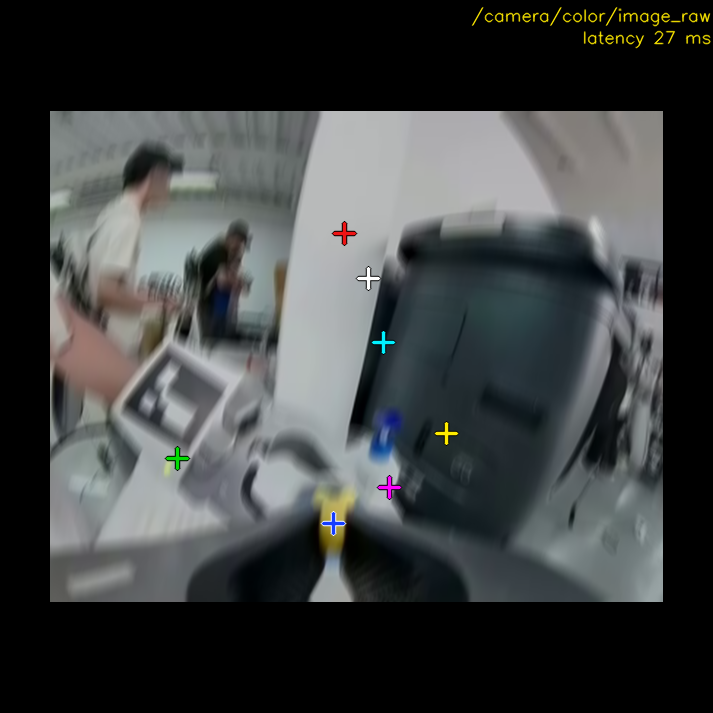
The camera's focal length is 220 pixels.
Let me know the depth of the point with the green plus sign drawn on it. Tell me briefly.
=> Around 10.2 centimetres.
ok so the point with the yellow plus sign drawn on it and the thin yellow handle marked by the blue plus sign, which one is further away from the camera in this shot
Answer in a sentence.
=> The farther one is the point with the yellow plus sign drawn on it.
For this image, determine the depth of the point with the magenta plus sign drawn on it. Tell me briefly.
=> Depth: 24.9 centimetres.
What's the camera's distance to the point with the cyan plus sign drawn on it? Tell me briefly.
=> Maybe 73.1 centimetres.
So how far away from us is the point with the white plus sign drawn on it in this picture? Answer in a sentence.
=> The point with the white plus sign drawn on it sits about 58.2 centimetres away.
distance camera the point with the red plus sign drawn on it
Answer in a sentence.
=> I'd estimate 52.7 centimetres.
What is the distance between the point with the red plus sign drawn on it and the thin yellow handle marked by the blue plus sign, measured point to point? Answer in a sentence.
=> That's roughly 58.7 centimetres.
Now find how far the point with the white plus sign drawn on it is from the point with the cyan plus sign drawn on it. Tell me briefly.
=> 22.5 centimetres or so.
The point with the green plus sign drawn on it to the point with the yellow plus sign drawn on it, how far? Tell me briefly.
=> About 47.3 centimetres apart.
